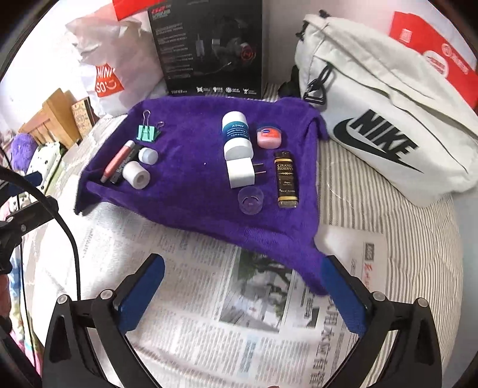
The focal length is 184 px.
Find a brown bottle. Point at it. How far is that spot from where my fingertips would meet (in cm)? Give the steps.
Where the fingertips would meet: pixel (244, 253), depth ≈ 12.9 cm
Brown bottle: pixel (286, 179), depth ≈ 20.9 cm
Forward = object depth - fingertip depth = 20.9 - 12.9 = 8.0 cm
Right of the fingertips ≈ 4.9 cm
Down from the fingertips ≈ -6.4 cm
Distance = sqrt(forward^2 + right^2 + down^2) = sqrt(8.0^2 + 4.9^2 + (-6.4)^2) = 11.4 cm
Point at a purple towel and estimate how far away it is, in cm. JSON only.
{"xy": [191, 191], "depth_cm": 21.9}
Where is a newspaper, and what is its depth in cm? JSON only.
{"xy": [209, 298], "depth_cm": 16.4}
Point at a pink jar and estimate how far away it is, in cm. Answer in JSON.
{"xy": [269, 137], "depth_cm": 23.3}
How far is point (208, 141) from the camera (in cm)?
25.9
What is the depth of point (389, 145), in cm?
17.3
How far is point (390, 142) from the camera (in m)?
0.169
